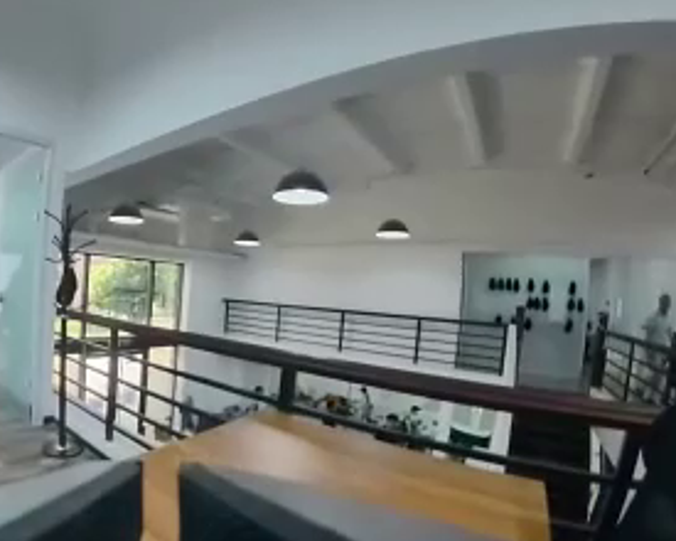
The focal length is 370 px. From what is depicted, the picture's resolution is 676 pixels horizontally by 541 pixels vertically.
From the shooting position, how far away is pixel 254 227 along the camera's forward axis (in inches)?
279.12

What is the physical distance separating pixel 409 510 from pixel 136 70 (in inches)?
110.22

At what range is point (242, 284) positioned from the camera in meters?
7.686

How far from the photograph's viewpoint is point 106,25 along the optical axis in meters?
2.336

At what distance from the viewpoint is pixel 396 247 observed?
22.362ft

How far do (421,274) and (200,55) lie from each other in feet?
17.652

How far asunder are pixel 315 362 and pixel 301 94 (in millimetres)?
1195

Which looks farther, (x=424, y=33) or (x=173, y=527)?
(x=424, y=33)

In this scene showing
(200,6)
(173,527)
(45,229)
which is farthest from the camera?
(45,229)

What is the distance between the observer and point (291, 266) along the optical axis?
24.253 feet

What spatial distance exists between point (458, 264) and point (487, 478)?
5638 mm

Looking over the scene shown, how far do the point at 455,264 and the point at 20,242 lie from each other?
616.5 centimetres

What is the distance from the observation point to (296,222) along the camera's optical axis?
7.163 m

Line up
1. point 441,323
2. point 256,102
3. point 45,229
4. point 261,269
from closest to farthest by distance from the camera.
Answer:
1. point 256,102
2. point 45,229
3. point 441,323
4. point 261,269

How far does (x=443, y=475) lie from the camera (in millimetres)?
1087

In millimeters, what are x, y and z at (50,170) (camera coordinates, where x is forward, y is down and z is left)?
(2221, -837, 2133)

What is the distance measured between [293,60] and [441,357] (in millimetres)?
5692

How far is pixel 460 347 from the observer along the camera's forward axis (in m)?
6.510

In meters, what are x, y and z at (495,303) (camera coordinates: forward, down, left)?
(6.648, 0.526, -2.650)

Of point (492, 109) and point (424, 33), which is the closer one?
point (424, 33)

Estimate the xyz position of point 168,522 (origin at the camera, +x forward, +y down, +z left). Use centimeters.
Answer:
(61.6, 52.7, 29.9)

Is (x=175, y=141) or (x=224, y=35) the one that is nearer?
(x=224, y=35)

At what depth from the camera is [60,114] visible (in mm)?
2256
